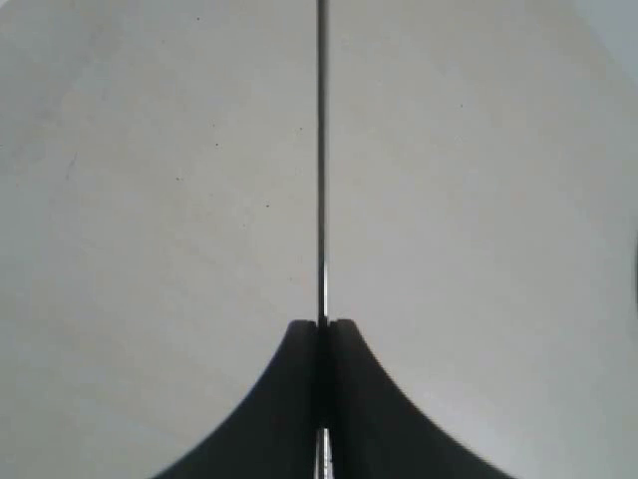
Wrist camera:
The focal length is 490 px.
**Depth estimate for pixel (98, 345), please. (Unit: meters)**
0.218m.

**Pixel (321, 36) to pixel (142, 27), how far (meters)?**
0.101m.

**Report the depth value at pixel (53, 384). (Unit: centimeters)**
20.8cm.

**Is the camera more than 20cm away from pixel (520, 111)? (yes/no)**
Yes.

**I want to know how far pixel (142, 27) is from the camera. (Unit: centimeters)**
24.0cm.

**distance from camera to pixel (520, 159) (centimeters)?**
37.6cm.

